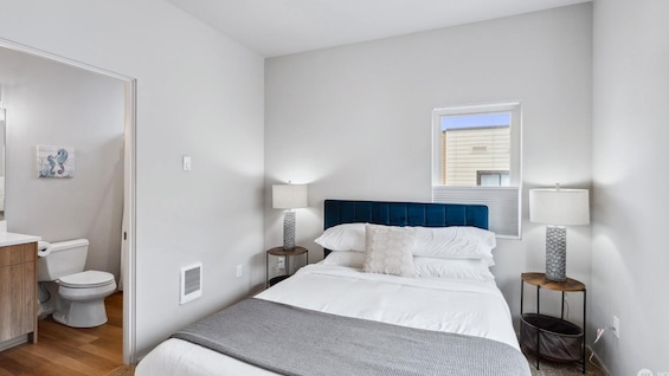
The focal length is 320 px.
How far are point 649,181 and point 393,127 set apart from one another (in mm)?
1873

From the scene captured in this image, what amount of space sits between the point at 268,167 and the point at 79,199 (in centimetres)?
201

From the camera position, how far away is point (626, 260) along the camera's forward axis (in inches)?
78.2

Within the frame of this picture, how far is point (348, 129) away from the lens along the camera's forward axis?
131 inches

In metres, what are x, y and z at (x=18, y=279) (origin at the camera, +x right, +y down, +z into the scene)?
(-2.43, 0.70, 2.54)

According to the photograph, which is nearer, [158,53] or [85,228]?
[158,53]

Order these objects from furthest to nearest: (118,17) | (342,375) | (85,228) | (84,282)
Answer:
(85,228) > (84,282) > (118,17) > (342,375)

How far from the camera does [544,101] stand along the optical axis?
2611 mm

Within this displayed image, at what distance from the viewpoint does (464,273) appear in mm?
2418

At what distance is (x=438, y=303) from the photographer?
196cm

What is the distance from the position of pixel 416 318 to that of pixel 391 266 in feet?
2.28

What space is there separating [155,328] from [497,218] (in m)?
2.91

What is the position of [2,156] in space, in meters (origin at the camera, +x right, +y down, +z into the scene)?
(-2.88, -0.27, 2.86)

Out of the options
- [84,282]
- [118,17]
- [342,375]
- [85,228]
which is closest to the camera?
[342,375]

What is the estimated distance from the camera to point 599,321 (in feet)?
7.75

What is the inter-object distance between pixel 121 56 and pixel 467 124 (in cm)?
277

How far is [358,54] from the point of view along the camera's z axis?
128 inches

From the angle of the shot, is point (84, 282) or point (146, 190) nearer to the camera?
point (146, 190)

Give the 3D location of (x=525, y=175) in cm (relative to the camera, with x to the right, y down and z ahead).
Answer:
(158, -10, 266)

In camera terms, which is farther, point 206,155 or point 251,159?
point 251,159

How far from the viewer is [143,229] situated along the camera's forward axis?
2.39 m

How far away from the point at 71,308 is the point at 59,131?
1.72 metres

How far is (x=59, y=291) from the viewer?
292cm
